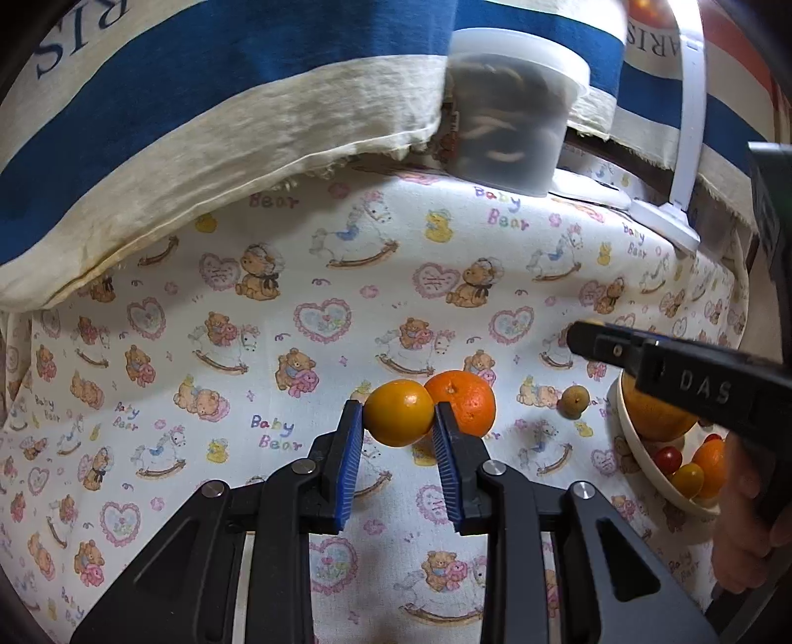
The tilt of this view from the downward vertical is 56°.
